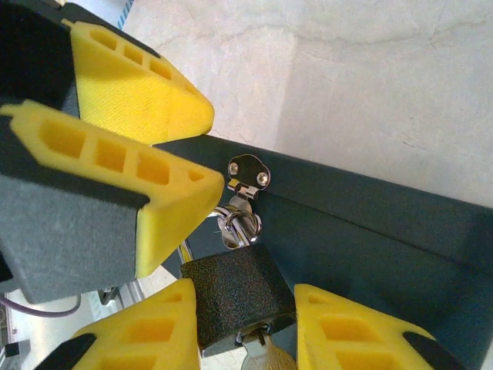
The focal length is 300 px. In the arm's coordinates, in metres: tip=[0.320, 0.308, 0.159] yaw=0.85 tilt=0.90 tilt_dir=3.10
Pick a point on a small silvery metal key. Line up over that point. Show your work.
Small silvery metal key: at (264, 356)
Spot straight below the gripper: (247, 300)
Gap right in the image ≈ 0.008 m
Gap up in the image ≈ -0.014 m
Image right, in the arm's axes = (cos(yaw), sin(yaw)) = (cos(0.85), sin(0.85)) = (0.660, 0.751)
Image up, in the arm's axes = (-sin(yaw), cos(yaw)) = (-0.751, 0.660)
Move = gap right × image right + gap up × image up = 0.008 × (0.660, 0.751) + (-0.014) × (-0.751, 0.660) = (0.016, -0.003) m
Goal = tip + move = (0.320, 0.308) + (0.016, -0.003) = (0.336, 0.305) m
Distance to move = √(0.016² + (-0.003)²) = 0.016 m
Lined up already (within 0.02 m)? 0.016 < 0.02, so yes
